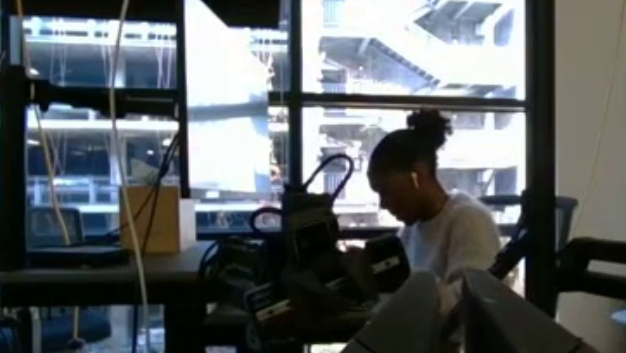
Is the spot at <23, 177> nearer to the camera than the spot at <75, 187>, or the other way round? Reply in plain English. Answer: Comparing the spot at <75, 187> and the spot at <23, 177>, the smaller distance from the camera belongs to the spot at <23, 177>.
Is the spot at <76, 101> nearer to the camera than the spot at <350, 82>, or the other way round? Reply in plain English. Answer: Comparing the spot at <350, 82> and the spot at <76, 101>, the smaller distance from the camera belongs to the spot at <76, 101>.
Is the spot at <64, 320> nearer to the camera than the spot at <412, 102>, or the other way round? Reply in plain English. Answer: Comparing the spot at <412, 102> and the spot at <64, 320>, the smaller distance from the camera belongs to the spot at <64, 320>.
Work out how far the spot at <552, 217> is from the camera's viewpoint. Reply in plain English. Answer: The spot at <552, 217> appears at a camera distance of 0.72 m.
